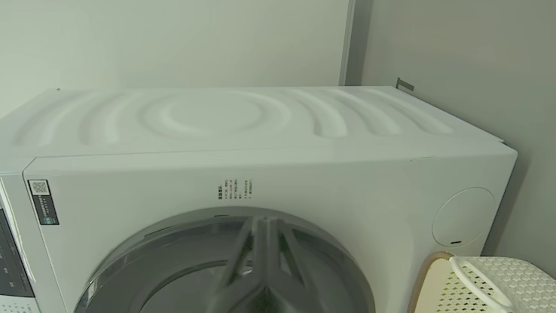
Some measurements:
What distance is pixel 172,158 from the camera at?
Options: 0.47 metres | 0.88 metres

0.47 metres

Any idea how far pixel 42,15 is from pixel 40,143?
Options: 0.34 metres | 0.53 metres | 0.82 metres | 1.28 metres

0.53 metres

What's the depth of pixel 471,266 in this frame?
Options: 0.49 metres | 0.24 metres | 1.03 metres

0.49 metres

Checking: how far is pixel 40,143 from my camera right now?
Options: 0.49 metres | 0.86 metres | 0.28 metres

0.49 metres

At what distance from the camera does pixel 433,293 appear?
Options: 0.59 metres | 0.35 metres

0.59 metres

